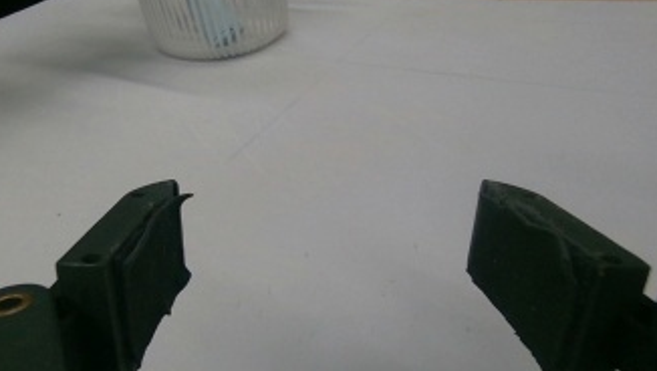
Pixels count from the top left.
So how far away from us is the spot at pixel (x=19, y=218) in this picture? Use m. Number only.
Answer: 0.219
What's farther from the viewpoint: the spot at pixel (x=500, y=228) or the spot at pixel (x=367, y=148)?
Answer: spot at pixel (x=367, y=148)
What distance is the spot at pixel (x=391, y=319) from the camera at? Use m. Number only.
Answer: 0.159
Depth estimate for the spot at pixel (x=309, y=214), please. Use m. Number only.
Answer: 0.204
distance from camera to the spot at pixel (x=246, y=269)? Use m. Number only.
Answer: 0.182
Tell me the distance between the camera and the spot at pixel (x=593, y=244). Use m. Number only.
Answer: 0.076
